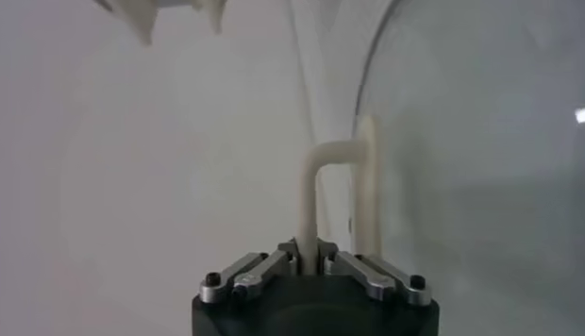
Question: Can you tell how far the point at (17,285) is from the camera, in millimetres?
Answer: 476 millimetres

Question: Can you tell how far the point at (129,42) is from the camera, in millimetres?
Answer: 551 millimetres

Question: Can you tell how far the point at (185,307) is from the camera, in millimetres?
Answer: 490 millimetres

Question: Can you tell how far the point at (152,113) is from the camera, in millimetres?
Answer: 533 millimetres

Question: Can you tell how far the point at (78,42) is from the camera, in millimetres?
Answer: 545 millimetres

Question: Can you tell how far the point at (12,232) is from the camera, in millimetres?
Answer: 488 millimetres

